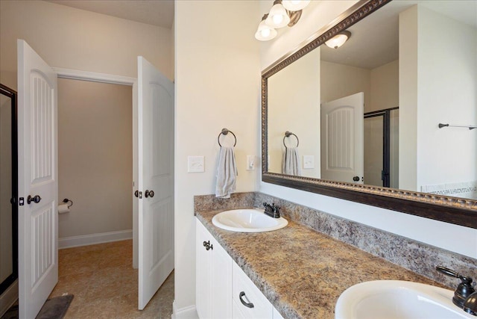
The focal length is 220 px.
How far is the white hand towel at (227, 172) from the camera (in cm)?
161.9
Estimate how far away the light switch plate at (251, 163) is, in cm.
179.8
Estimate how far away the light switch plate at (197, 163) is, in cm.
161.2
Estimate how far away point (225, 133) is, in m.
1.68
